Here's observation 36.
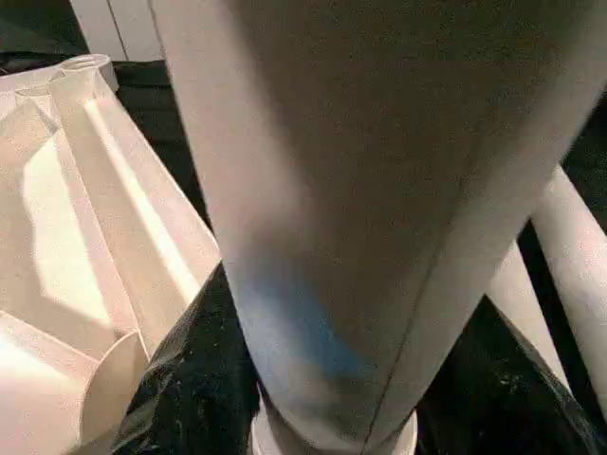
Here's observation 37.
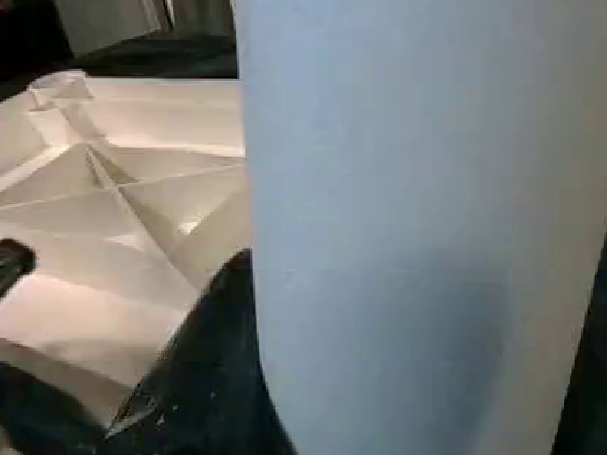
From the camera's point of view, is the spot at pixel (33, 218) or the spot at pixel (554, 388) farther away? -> the spot at pixel (33, 218)
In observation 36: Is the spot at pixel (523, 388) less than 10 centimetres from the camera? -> yes
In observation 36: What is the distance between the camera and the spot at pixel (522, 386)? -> 6.2 centimetres
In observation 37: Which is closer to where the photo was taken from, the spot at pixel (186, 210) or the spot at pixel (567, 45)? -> the spot at pixel (567, 45)
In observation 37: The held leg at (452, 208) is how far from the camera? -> 4.8 centimetres
